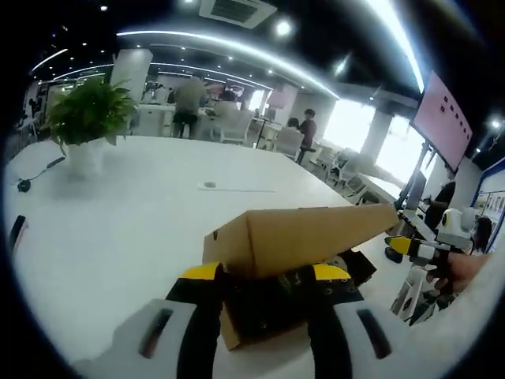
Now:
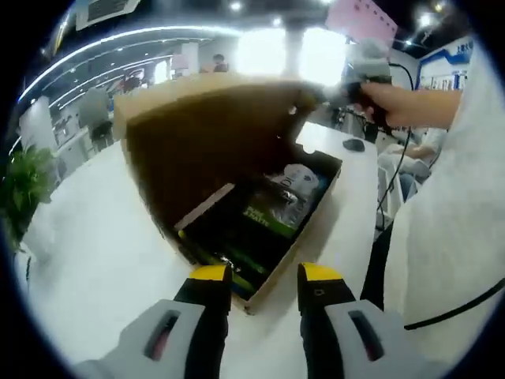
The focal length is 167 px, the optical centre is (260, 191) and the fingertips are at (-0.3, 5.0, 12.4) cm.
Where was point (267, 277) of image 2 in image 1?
[266, 333]
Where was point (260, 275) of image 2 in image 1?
[262, 329]
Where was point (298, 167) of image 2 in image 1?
[337, 259]
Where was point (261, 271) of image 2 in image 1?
[264, 327]
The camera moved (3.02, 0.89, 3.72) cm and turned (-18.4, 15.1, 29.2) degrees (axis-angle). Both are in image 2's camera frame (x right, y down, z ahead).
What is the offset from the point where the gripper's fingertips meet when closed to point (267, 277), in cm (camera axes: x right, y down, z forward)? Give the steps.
Match in image 1: (266, 333)
Lens distortion: too large to triangulate
Depth ≈ 15.9 cm
Right of the camera ≈ 0.7 cm
Down from the camera ≈ 9.0 cm
Offset = (right, down, depth) - fingertips = (0.7, 9.0, 15.9) - (-0.3, 5.0, 12.4) = (1.0, 4.0, 3.5) cm
Between the fingers? no
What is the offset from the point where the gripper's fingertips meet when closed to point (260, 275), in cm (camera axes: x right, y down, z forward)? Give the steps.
Match in image 1: (262, 329)
Lens distortion: too large to triangulate
Depth ≈ 16.1 cm
Right of the camera ≈ 0.0 cm
Down from the camera ≈ 8.9 cm
Offset = (right, down, depth) - fingertips = (0.0, 8.9, 16.1) - (-0.3, 5.0, 12.4) = (0.3, 3.9, 3.7) cm
Between the fingers? no
